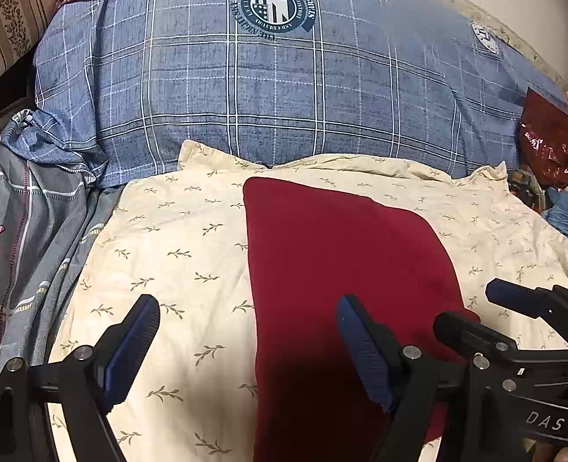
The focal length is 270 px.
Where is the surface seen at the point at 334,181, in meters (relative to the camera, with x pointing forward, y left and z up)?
(0.425, -0.082, 0.079)

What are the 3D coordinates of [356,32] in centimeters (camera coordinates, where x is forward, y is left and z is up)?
(39.1, -15.1, 36.5)

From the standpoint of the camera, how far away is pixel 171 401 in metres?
0.15

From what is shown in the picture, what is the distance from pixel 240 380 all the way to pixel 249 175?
312mm

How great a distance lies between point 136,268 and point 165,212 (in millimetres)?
105

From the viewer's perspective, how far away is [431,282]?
19.0cm

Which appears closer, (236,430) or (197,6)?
(236,430)

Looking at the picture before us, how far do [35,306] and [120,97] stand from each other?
1.234 feet

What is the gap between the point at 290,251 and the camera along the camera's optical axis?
20.0cm

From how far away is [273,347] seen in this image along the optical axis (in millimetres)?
148

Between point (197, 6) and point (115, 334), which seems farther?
point (197, 6)

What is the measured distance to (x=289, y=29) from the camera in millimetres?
378

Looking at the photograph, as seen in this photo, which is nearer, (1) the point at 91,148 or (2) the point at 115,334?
(2) the point at 115,334

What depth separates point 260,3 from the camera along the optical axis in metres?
0.35

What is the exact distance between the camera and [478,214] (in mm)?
376

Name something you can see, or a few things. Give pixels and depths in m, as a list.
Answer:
- blue plaid quilt (304, 84): 0.417 m

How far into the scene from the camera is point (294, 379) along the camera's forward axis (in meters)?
0.13

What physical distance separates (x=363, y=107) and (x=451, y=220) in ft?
0.81
